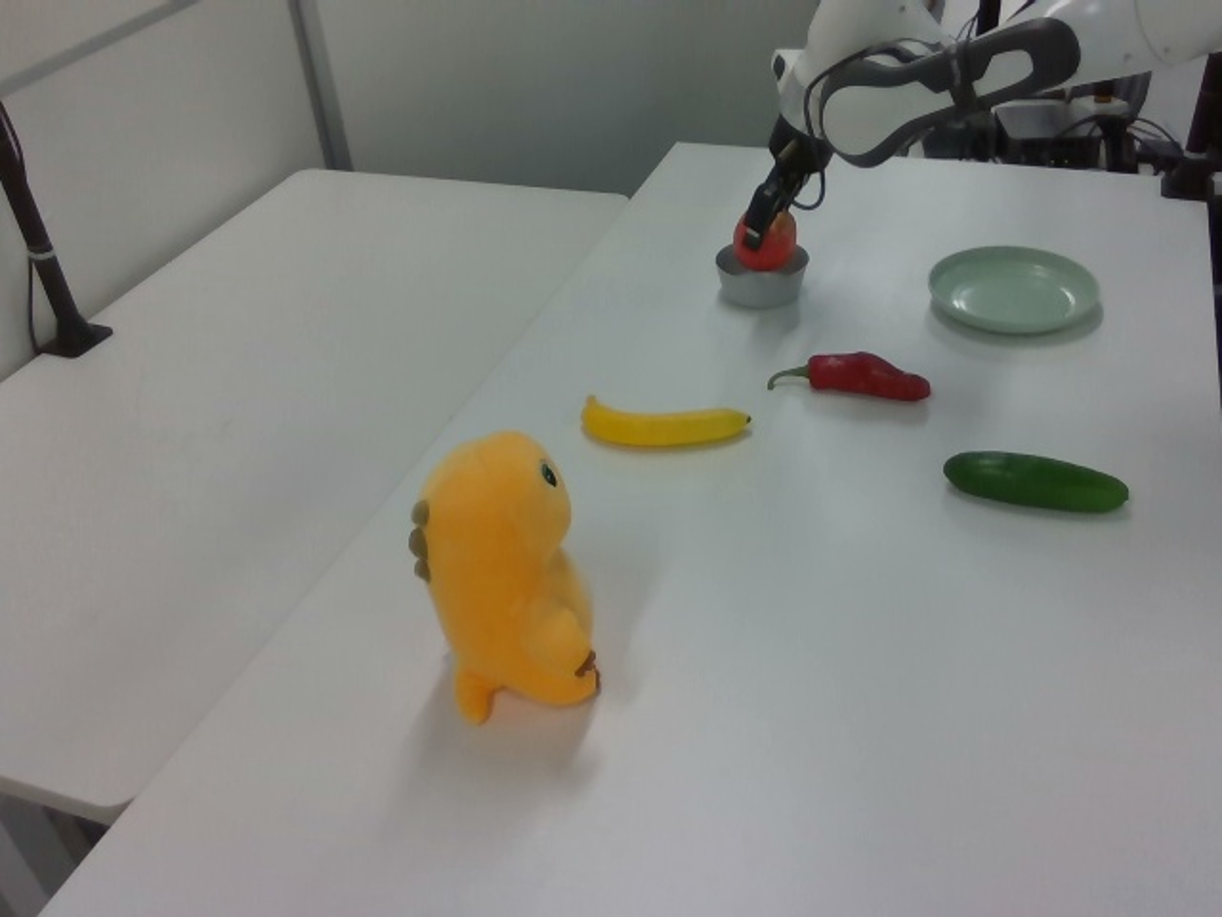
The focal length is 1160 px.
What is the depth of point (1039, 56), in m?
1.008
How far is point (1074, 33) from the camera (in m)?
0.996
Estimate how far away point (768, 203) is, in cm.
133.1
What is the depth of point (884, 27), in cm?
117.0
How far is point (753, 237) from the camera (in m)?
1.400
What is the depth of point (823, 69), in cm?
122.1
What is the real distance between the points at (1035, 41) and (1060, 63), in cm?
2.9
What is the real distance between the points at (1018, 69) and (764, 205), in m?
0.367
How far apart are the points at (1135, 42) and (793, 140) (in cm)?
39.6
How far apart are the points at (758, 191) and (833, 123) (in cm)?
19.6
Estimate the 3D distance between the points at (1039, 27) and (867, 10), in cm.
20.6
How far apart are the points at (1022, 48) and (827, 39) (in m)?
0.239
